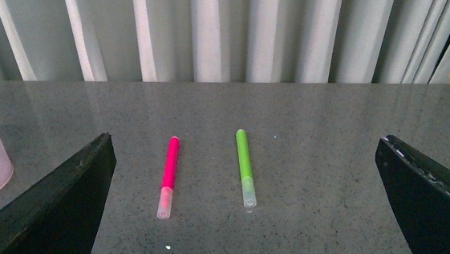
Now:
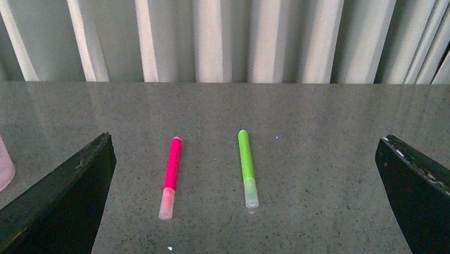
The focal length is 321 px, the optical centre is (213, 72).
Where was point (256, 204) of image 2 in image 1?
[254, 203]
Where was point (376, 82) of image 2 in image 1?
[374, 81]
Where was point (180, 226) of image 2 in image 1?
[178, 225]
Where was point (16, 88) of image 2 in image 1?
[14, 87]
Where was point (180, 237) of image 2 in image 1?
[177, 236]
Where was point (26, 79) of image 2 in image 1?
[25, 78]
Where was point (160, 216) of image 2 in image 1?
[158, 215]
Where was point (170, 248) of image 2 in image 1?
[168, 247]
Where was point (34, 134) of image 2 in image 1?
[33, 134]
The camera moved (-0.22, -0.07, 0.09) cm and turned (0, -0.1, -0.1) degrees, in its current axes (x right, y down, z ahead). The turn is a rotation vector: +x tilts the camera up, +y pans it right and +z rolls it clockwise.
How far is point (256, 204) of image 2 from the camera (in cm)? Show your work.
Same point in image 1: (254, 203)
Lens distortion: small
Corrected for the turn = (254, 203) rotated by (0, 0.1, 0.1) degrees = (254, 203)
Parallax in x = 254 - 256 = -2 px, too small to triangulate
Depth ≈ 39.4 cm
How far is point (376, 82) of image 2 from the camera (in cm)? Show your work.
Same point in image 1: (374, 81)
Lens distortion: small
Corrected for the turn = (374, 81) rotated by (0, 0.1, 0.1) degrees = (375, 81)
Parallax in x = 375 - 376 = -1 px, too small to triangulate
Depth ≈ 68.2 cm
